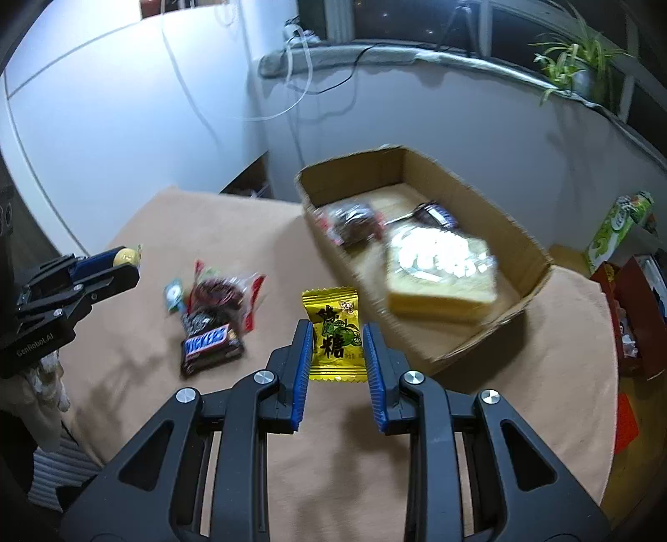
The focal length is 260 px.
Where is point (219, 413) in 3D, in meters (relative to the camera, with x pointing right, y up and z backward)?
(-0.036, -0.047, -0.064)

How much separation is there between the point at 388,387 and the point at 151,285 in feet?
1.080

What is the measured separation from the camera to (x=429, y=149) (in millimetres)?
578

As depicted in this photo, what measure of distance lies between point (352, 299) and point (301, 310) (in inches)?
5.06

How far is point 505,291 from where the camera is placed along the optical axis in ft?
0.745

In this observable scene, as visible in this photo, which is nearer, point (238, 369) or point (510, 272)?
point (238, 369)

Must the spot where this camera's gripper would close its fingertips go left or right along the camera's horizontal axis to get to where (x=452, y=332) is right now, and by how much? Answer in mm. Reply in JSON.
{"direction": "right", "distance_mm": 103}

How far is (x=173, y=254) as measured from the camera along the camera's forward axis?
0.310 meters

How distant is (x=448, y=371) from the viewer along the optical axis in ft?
0.630

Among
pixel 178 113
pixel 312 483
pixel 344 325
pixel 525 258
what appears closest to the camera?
pixel 344 325

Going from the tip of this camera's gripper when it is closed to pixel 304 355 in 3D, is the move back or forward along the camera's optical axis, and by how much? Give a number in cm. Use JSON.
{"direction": "back", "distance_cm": 3.6}

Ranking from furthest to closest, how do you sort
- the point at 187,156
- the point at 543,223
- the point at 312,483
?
the point at 543,223
the point at 187,156
the point at 312,483

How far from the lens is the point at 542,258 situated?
18.4cm

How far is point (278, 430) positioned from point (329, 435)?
0.431ft

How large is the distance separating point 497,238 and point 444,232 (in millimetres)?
66

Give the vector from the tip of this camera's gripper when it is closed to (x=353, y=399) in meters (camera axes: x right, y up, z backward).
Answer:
(0.014, -0.073, -0.057)

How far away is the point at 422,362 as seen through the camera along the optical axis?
14.8cm

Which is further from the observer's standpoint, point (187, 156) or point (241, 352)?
point (187, 156)

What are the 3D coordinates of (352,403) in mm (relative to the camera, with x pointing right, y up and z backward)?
(14, -112, -184)

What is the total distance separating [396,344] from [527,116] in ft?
1.981

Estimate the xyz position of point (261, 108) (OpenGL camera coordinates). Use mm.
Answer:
(-224, 472, -657)

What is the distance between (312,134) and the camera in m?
0.677

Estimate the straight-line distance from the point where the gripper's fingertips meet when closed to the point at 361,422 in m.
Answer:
0.100

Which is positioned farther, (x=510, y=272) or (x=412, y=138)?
(x=412, y=138)

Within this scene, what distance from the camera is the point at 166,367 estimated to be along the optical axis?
0.206m

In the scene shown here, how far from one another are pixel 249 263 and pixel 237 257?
2.0 centimetres

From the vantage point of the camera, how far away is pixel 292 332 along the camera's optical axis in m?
0.229
